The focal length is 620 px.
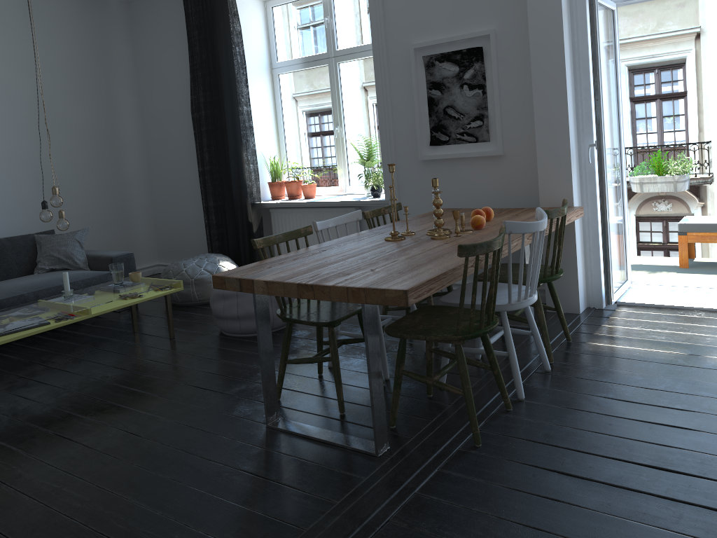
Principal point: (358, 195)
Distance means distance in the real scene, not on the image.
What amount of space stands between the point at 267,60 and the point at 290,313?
376 cm

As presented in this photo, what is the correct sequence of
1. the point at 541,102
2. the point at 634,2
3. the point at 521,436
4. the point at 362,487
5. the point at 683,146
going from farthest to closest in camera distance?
the point at 683,146 → the point at 634,2 → the point at 541,102 → the point at 521,436 → the point at 362,487

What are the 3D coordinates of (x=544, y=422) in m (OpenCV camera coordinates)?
(0.79, 0.96, 2.62)

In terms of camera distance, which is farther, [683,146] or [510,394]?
[683,146]

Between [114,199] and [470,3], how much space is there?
4206mm

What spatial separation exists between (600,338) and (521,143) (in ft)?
4.74

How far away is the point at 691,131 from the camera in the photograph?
1106 centimetres

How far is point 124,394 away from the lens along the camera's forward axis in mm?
3352

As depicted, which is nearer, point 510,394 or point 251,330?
point 510,394

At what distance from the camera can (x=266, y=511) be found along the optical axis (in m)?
2.14

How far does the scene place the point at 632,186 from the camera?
17.9 feet

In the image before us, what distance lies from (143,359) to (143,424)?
1044 millimetres

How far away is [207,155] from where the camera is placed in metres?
6.01

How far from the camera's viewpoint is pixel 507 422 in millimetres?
2647

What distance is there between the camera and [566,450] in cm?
237

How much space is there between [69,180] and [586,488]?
552 cm

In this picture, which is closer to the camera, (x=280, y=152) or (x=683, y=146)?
(x=280, y=152)

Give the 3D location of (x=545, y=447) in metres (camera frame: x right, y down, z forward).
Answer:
(0.73, 0.98, 2.41)

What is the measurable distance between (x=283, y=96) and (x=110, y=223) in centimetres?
225

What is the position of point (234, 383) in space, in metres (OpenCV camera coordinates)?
(-0.68, 1.03, 3.37)

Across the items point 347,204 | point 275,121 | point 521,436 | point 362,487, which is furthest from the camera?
point 275,121

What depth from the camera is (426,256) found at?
2.78 m

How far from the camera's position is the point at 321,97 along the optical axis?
594 cm
